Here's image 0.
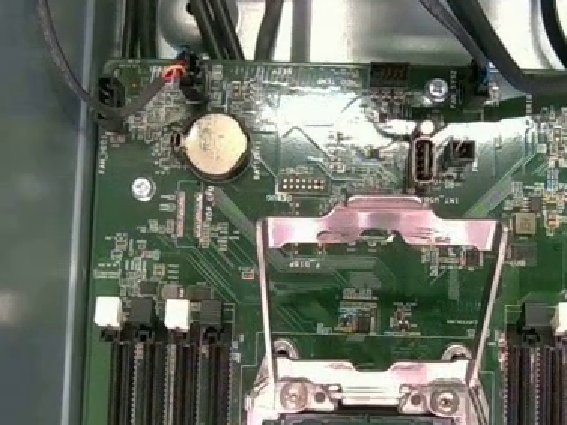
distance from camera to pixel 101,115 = 19.5 cm
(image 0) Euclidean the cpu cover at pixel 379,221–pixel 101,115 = 10.0 cm
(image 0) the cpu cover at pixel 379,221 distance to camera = 14.4 cm
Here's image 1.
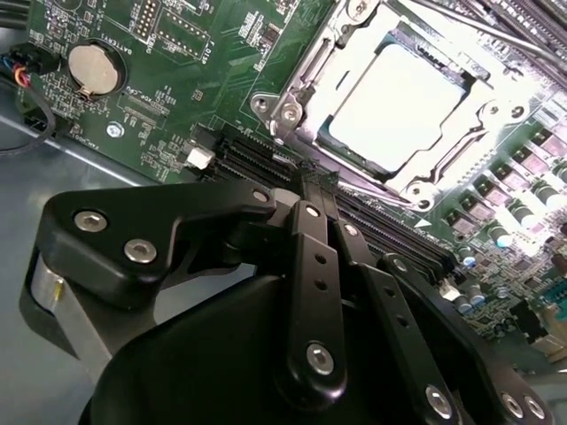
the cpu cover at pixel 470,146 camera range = 15.2 cm
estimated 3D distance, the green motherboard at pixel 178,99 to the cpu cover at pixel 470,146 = 12.9 cm
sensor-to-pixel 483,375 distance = 8.2 cm
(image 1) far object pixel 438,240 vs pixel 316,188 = pixel 438,240
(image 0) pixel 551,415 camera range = 17.3 cm
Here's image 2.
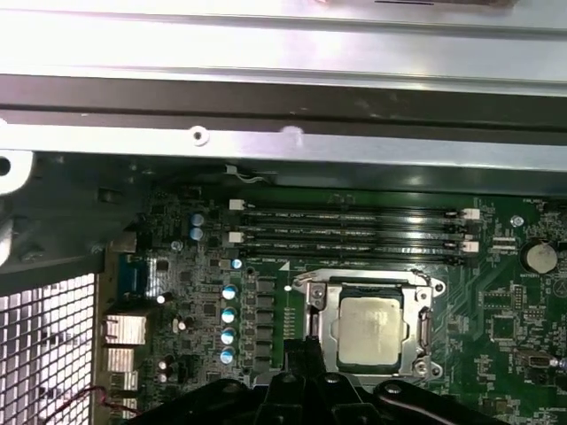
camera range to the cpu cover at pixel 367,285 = 23.0 cm
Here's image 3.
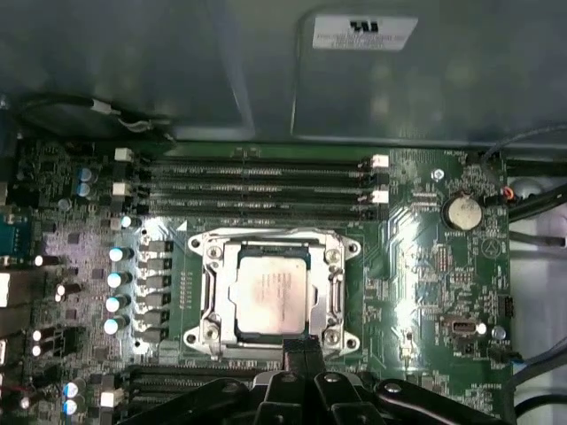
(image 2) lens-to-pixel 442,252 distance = 23.1 cm
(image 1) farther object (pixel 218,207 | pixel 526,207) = pixel 526,207
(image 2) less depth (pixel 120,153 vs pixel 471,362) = pixel 120,153
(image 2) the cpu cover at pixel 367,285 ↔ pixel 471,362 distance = 8.8 cm
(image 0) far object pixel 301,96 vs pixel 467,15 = pixel 301,96
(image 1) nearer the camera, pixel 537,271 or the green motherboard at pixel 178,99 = the green motherboard at pixel 178,99
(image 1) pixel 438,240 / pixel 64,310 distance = 17.4 cm
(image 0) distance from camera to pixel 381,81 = 19.6 cm
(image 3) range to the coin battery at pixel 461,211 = 20.8 cm
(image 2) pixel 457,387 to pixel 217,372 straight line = 16.0 cm
